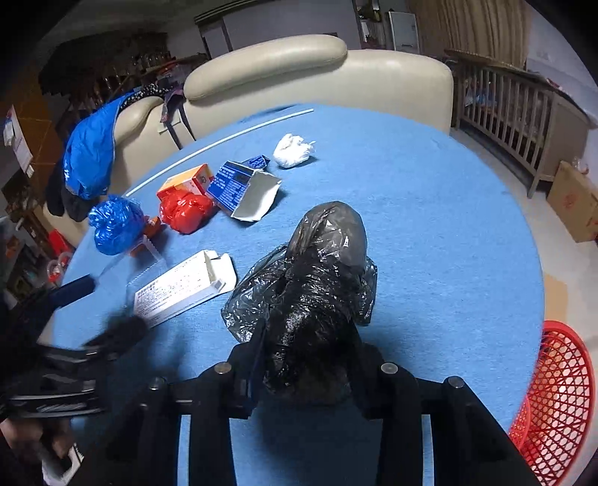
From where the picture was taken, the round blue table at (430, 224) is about 201 millimeters away.
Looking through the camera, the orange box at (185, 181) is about 270 millimeters away.
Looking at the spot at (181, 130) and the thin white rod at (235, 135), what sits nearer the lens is the thin white rod at (235, 135).
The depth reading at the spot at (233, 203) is 227 millimeters.
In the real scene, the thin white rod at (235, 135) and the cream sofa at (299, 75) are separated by 267 millimeters, point to point.
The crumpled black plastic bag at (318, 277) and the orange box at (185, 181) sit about 256 millimeters from each other.
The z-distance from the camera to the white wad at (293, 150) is 298 millimeters.
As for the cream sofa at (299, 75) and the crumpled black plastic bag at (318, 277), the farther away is the cream sofa.
